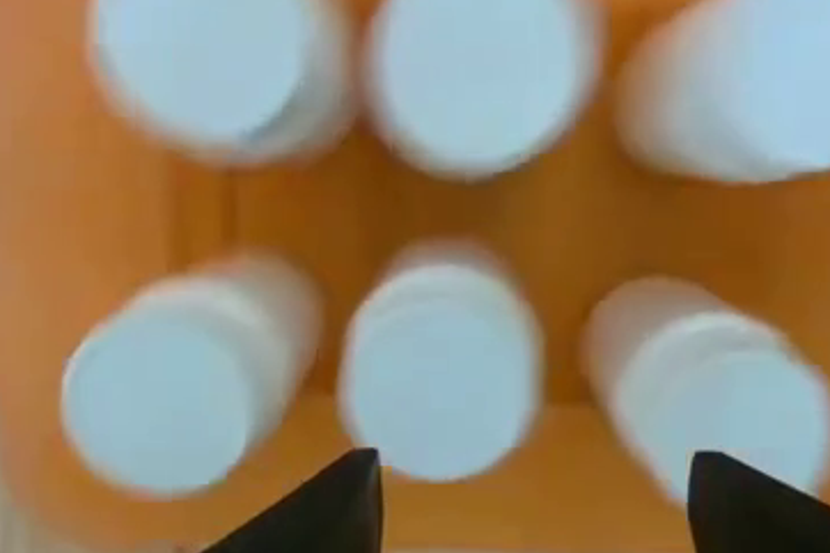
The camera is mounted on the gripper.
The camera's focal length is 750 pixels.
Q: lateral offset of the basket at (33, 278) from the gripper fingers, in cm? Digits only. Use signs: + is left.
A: 14.0
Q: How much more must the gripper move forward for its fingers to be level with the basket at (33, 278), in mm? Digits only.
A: 114
